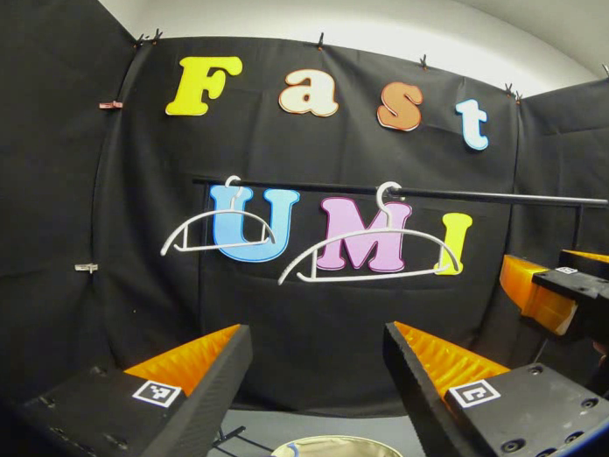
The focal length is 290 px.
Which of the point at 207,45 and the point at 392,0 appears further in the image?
the point at 392,0

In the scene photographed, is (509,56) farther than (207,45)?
Yes

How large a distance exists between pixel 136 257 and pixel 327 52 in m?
1.24

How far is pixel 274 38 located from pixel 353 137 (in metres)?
0.60

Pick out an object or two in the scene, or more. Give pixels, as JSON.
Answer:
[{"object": "grey floor", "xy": [318, 426]}, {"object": "round beige hamper", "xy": [363, 453]}, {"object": "dark rail", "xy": [458, 194]}]

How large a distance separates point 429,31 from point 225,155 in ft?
4.57

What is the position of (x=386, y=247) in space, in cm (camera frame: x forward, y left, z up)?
(100.6, -30.2, -8.4)

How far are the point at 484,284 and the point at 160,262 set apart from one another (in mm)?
1413

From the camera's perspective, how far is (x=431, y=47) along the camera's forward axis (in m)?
1.08

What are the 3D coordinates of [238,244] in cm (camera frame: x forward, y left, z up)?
(92.2, 22.2, -6.5)

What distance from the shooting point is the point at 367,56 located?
0.97 meters

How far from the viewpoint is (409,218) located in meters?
1.03

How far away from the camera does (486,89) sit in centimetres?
103.3

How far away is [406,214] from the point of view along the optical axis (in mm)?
1019

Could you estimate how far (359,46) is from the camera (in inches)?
41.62

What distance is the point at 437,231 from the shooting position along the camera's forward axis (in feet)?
3.42

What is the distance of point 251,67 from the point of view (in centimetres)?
92.1
